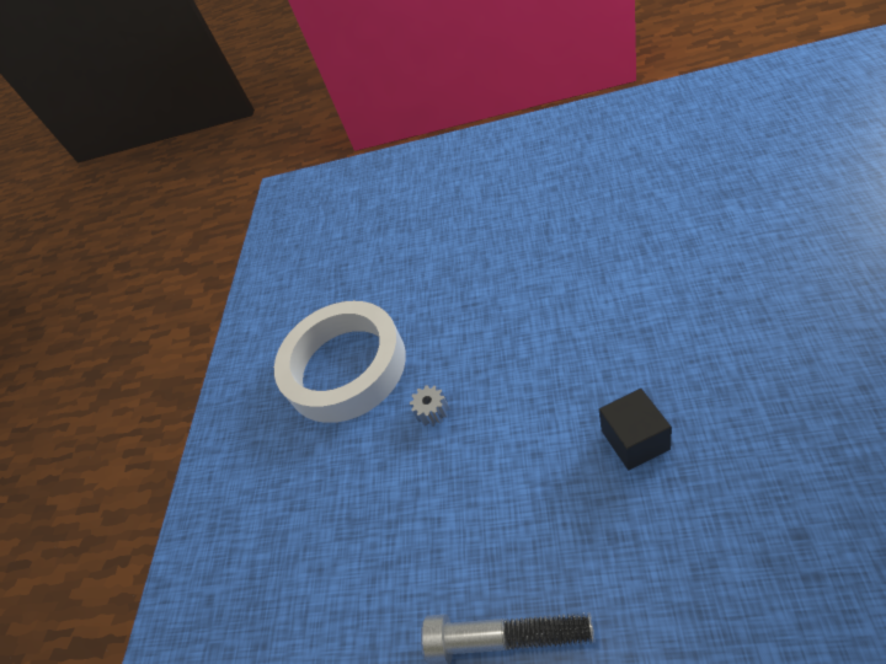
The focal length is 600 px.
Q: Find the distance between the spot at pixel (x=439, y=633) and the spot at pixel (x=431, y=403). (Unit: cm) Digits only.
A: 15.4
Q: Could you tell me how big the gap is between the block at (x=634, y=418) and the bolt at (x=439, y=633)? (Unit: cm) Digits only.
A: 9.1
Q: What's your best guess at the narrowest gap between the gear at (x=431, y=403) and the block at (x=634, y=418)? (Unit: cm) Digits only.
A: 10.9
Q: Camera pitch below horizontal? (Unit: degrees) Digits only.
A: 48
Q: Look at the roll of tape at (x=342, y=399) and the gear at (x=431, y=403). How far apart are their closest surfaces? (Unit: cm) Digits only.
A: 2.8
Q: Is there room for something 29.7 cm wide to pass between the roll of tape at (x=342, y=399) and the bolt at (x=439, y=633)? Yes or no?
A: No
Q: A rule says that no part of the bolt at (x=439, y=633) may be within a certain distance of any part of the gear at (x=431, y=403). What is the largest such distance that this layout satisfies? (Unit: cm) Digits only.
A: 13.1
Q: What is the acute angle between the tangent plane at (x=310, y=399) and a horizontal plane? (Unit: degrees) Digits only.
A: 2
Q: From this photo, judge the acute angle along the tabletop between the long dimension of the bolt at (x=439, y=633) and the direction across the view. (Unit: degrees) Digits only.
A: 0
